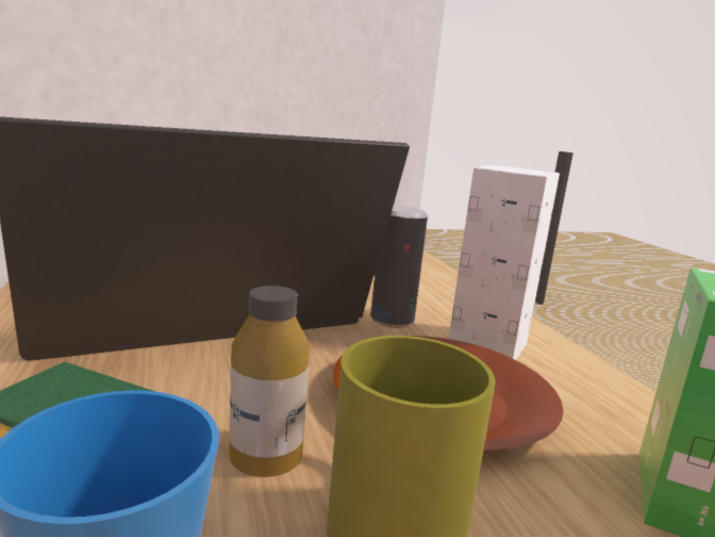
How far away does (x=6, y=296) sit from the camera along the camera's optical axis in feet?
1.942

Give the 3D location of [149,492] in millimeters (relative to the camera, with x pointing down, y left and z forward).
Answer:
(113, 105, 265)

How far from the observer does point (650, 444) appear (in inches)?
14.45

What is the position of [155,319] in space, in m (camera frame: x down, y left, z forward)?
(0.047, 0.188, 0.488)

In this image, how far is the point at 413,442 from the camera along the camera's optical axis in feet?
0.797

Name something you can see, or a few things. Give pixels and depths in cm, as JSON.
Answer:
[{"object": "mug", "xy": [408, 443], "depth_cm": 24.3}, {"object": "bottle", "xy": [268, 386], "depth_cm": 32.3}, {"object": "box", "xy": [501, 257], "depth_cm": 51.9}]

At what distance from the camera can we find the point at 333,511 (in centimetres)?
28.3

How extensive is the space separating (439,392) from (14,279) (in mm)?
341

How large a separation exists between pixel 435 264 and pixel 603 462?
526 millimetres

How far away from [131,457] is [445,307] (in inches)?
19.19

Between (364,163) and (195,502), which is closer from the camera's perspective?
(195,502)

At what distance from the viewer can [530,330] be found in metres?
0.637

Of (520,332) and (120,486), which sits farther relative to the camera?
(520,332)

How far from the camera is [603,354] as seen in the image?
8.681 feet

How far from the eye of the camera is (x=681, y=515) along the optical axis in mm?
322

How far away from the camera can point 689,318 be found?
0.330 m

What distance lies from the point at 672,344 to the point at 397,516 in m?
0.237

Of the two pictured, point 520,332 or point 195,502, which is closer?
point 195,502
